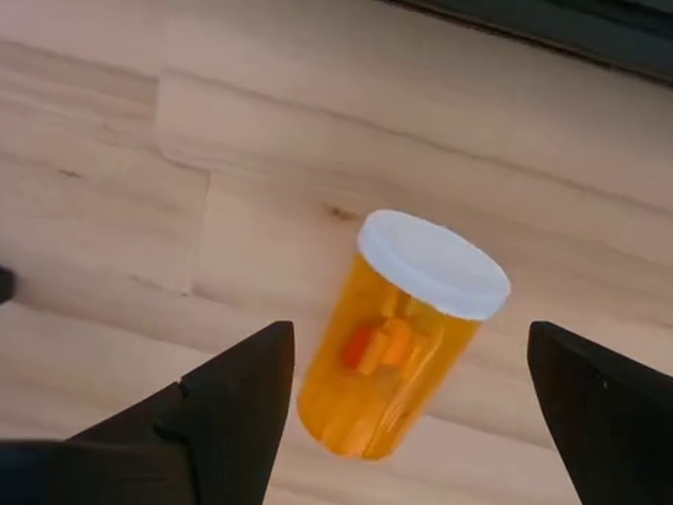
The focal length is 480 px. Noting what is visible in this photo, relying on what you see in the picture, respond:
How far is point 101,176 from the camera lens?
17.1 cm

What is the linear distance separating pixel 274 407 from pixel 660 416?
0.064 m

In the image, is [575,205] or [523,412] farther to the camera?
[523,412]

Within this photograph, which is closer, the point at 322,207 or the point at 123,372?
the point at 322,207

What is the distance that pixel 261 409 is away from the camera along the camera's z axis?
83 millimetres

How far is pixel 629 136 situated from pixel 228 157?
130mm

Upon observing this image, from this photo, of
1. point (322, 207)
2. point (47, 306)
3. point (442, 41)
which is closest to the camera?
point (442, 41)

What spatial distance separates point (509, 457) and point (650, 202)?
0.366 ft

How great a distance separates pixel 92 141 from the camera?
168mm

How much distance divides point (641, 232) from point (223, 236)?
14.4 cm

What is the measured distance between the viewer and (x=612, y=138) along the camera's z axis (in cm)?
14.4

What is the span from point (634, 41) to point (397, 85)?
0.068 m

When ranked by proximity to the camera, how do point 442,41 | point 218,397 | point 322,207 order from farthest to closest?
point 322,207 > point 442,41 > point 218,397

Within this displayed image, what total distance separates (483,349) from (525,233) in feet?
0.152

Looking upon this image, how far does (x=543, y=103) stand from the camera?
0.144 m

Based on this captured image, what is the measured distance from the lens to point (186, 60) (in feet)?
0.508

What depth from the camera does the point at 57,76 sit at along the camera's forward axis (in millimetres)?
162

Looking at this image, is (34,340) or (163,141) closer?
(163,141)

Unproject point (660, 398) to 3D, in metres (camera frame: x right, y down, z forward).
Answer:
(0.047, 0.021, 0.064)

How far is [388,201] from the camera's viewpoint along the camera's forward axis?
0.527 ft

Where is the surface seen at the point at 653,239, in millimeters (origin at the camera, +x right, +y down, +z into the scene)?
(107, -5, 152)

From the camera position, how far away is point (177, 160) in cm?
16.6

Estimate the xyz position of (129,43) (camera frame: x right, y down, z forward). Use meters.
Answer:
(-0.065, -0.066, 0.156)
